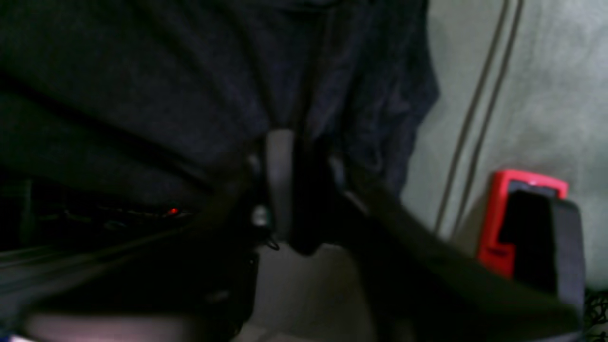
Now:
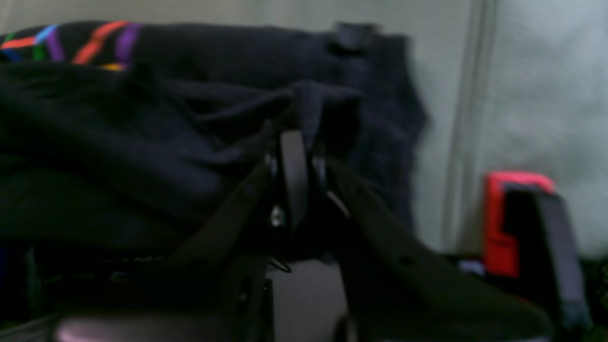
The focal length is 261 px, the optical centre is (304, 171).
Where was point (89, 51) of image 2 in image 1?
out of view
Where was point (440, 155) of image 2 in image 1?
[445, 139]
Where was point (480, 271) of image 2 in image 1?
hidden
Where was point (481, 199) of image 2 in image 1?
[483, 197]
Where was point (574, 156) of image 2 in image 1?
[602, 165]
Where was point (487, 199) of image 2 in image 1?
[490, 199]
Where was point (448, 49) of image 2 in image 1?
[480, 12]
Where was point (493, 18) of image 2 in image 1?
out of view
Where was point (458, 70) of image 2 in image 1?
[487, 40]
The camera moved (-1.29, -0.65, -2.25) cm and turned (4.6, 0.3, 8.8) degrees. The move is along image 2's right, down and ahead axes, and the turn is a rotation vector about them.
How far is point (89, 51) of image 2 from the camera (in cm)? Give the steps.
In image 1: out of view, so can't triangulate
Depth ≈ 15.0 cm
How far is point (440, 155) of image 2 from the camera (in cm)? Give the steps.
In image 1: (445, 139)
Lens distortion: small
Corrected for the turn = (445, 139) rotated by (-4.6, -0.3, -8.8) degrees = (437, 139)
Disparity in y = 139 - 155 = -16 px
Pixels from centre = 139 - 171 = -32 px
Depth = (focal length · move down - pixels from centre · move ahead) / disparity = (261 · (-0.65) - (-32) · (-2.25)) / (-16) = (-169.65 - 72) / (-16) = -241.65 / (-16) = 15.1 cm
